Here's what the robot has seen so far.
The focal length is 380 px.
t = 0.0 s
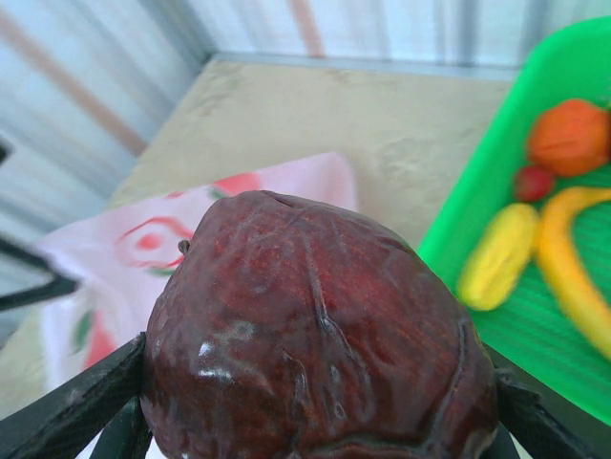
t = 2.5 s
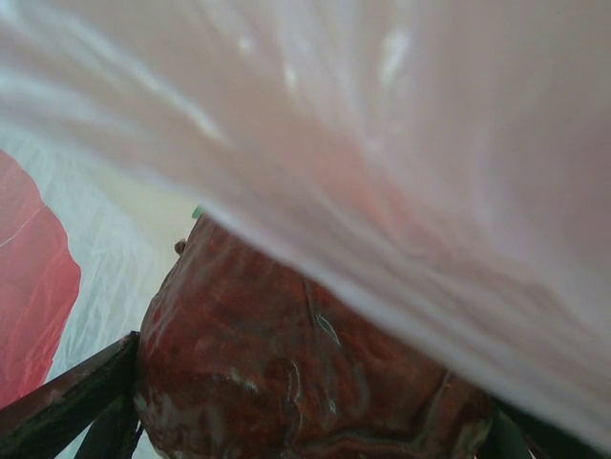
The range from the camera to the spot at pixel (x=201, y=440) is 5 cm.
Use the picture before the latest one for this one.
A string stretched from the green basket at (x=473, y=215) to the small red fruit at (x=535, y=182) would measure 9 cm.
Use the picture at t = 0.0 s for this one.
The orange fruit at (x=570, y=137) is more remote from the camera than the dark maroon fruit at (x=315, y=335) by 29 cm.
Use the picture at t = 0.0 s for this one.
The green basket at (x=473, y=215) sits 36 cm from the camera.
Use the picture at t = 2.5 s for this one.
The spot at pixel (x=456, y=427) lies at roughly 5 cm from the camera.
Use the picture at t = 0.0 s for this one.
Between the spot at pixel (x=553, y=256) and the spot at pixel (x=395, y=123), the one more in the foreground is the spot at pixel (x=553, y=256).
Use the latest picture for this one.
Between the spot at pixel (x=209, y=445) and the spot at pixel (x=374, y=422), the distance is 2 cm.
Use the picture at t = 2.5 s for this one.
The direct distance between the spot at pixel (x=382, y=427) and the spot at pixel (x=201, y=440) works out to 2 cm.
